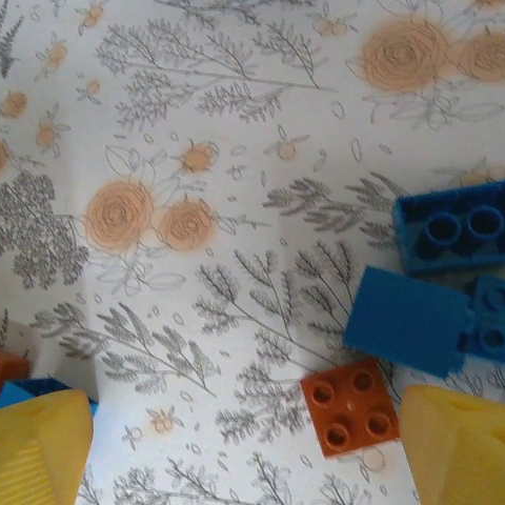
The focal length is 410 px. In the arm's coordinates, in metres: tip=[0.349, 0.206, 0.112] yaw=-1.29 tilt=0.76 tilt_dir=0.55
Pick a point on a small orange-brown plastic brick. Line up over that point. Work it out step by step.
Small orange-brown plastic brick: pixel (348, 402)
Where the gripper would land: (295, 391)
Error right in the picture ≈ 0.023 m
Error up in the picture ≈ -0.003 m
Picture right, in the arm's axes = (cos(yaw), sin(yaw)) = (cos(-1.29), sin(-1.29)) = (0.277, -0.961)
Picture up, in the arm's axes = (-sin(yaw), cos(yaw)) = (0.961, 0.277)
Move = error right * picture right + error up * picture up = 0.023 * (0.277, -0.961) + (-0.003) * (0.961, 0.277) = (0.003, -0.023) m
Goal = tip + move = (0.349, 0.206) + (0.003, -0.023) = (0.352, 0.183) m
Distance to move = sqrt(0.003^2 + (-0.023)^2) = 0.023 m
Already lined up (within 0.02 m)? 0.023 >= 0.02, so no
